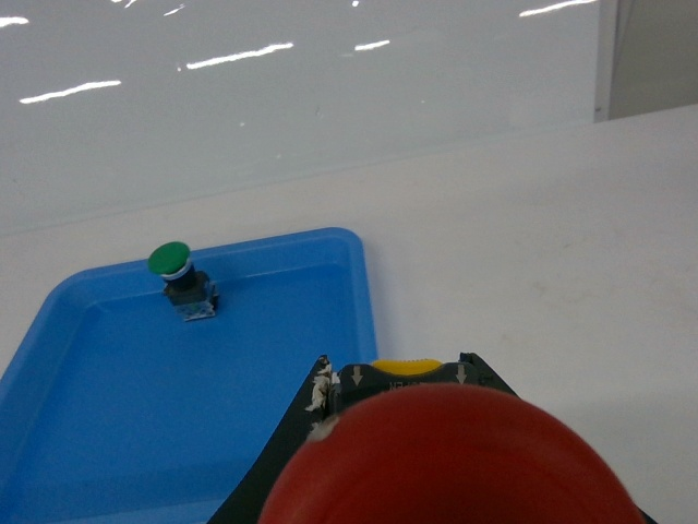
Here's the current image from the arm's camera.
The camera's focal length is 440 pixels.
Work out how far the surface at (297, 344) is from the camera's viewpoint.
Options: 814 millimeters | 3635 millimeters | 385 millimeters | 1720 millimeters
385 millimeters
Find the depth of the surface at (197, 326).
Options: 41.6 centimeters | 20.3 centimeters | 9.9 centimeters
41.6 centimeters
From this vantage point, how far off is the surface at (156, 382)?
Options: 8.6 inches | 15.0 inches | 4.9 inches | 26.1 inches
15.0 inches
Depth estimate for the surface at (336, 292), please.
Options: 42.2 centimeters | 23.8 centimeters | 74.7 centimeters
42.2 centimeters
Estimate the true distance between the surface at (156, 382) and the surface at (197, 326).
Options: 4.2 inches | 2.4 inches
2.4 inches
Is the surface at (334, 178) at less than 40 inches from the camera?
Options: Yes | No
Yes
